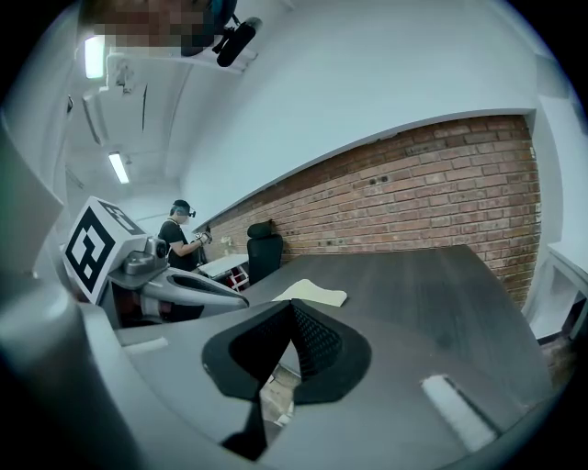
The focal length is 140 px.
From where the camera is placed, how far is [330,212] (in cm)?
96.9

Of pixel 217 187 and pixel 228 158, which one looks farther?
pixel 217 187

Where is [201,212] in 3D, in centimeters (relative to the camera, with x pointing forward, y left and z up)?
(235.2, 171.6, 37.0)

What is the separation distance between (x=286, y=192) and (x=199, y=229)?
9.405ft

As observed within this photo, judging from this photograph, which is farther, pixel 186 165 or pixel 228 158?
pixel 186 165

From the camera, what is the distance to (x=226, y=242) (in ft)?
6.536

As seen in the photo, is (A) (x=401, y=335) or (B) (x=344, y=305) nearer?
(A) (x=401, y=335)

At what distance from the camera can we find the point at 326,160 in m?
0.879

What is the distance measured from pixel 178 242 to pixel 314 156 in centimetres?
151.2

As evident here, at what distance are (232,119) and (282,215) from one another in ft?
3.923

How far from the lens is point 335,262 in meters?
0.871

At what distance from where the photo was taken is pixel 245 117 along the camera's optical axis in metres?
1.065

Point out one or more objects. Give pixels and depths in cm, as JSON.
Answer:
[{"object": "pants", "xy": [312, 293], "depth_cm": 57.8}, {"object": "person", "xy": [182, 245], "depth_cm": 123.8}]

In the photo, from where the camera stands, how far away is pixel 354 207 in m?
0.853

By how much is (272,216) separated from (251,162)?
545 millimetres

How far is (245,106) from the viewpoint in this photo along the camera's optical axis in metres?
1.028

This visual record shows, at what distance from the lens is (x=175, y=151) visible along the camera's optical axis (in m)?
2.284

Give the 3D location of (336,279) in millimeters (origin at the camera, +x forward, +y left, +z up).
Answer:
(665, -228, -243)
